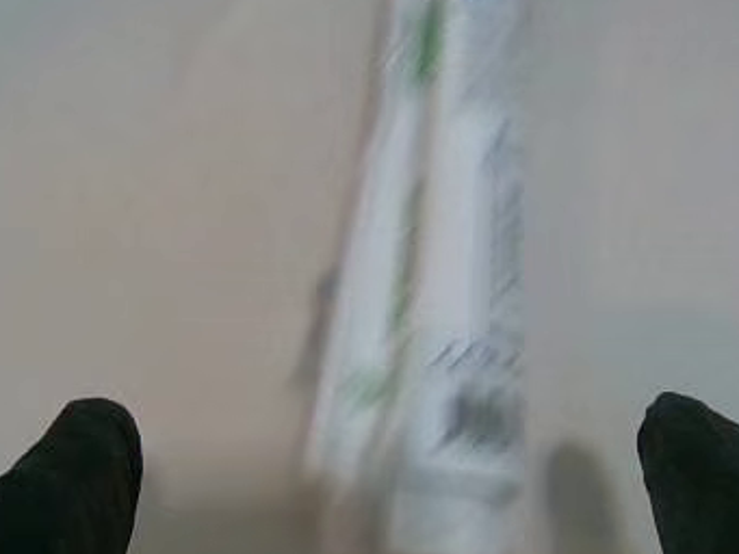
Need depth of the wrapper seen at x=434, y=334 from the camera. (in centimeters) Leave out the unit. 15.3
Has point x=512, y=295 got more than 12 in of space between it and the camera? nope
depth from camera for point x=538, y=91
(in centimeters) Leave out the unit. 18.2
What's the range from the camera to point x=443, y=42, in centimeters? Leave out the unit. 19.4
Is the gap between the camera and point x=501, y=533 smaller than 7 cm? nope
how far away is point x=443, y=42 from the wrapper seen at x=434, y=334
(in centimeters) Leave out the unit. 7.3
